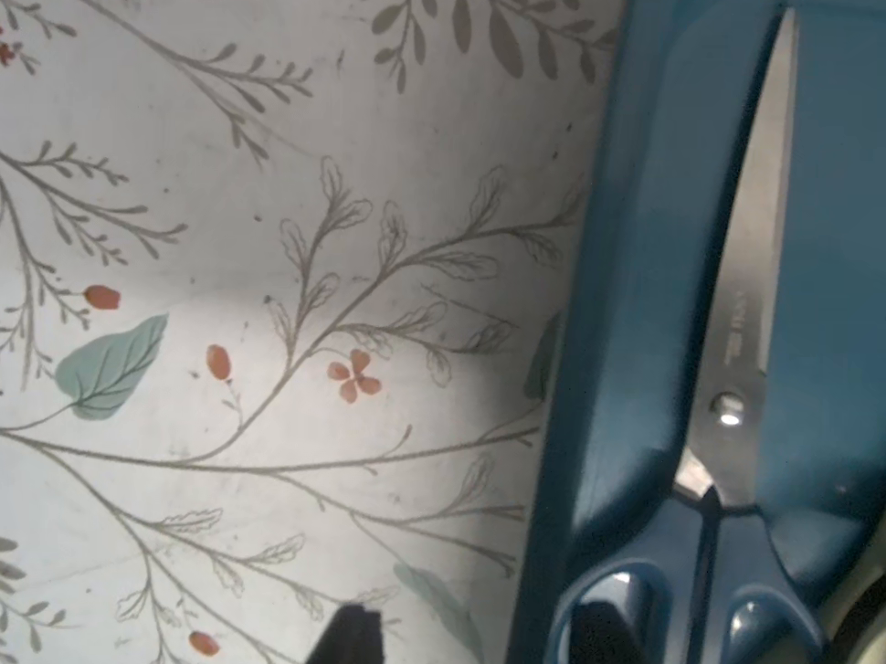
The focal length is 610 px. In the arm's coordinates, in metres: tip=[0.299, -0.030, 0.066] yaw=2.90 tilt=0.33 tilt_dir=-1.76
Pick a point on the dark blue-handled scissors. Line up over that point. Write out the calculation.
Dark blue-handled scissors: pixel (701, 559)
Going straight down, the gripper lands at: (471, 472)
Offset right in the picture ≈ 0.052 m
Offset up in the picture ≈ -0.013 m
Picture right, in the arm's axes = (cos(yaw), sin(yaw)) = (cos(2.90), sin(2.90)) = (-0.971, 0.239)
Picture up, in the arm's axes = (-sin(yaw), cos(yaw)) = (-0.239, -0.971)
Move = offset right * picture right + offset up * picture up = 0.052 * (-0.971, 0.239) + (-0.013) * (-0.239, -0.971) = (-0.047, 0.025) m
Goal = tip + move = (0.299, -0.030) + (-0.047, 0.025) = (0.252, -0.005) m
Distance to move = sqrt((-0.047)^2 + 0.025^2) = 0.053 m
Lined up already (within 0.02 m)? 0.053 >= 0.02, so no
